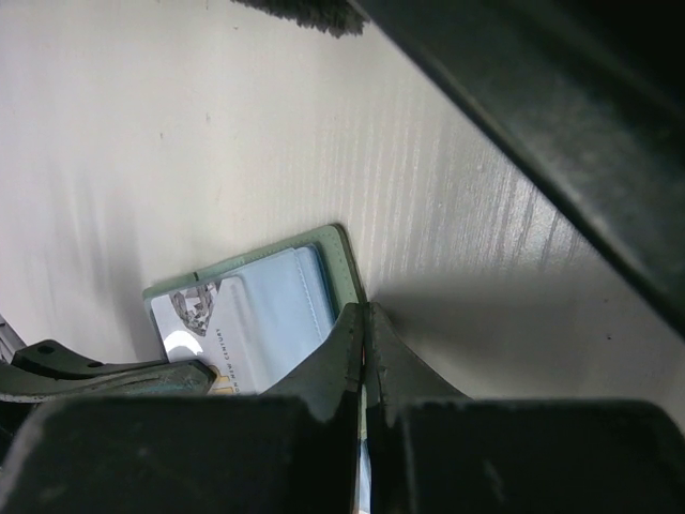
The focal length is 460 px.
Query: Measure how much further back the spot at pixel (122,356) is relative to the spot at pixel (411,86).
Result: about 19.7 cm
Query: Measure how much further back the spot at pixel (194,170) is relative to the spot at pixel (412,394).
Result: about 13.5 cm
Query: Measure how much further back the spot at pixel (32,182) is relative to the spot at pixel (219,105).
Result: about 19.8 cm
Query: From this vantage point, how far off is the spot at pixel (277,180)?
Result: about 17.3 cm
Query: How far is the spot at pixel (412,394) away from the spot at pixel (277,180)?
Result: about 11.5 cm
